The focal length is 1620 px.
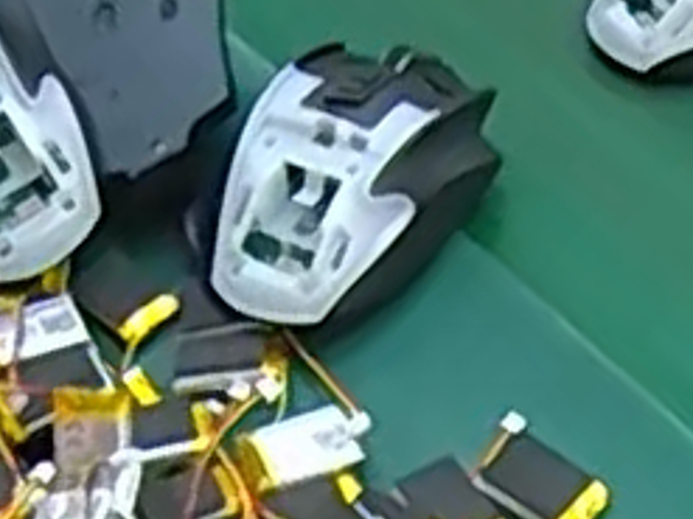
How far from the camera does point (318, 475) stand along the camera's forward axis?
1.477 ft

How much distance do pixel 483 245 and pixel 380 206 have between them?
0.141 feet

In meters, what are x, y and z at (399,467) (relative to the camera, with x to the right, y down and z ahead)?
(0.015, 0.056, 0.448)

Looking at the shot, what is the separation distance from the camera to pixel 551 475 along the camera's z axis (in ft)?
1.458

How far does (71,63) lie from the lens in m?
0.542

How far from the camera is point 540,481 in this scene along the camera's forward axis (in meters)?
0.443

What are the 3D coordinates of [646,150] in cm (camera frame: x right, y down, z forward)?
(10.2, -3.7, 54.3)

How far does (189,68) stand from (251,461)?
0.465 feet

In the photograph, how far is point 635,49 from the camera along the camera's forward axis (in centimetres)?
55.7

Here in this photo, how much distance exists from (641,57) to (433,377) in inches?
6.06

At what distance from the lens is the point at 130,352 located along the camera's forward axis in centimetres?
49.5

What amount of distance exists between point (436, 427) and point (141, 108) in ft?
0.501

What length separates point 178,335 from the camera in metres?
0.495

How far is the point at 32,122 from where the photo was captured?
492 mm

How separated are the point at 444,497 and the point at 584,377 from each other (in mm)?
61

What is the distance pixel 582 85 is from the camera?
56.4cm

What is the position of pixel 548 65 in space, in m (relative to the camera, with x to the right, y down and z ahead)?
(0.072, -0.069, 0.574)

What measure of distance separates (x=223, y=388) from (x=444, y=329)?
0.068 meters
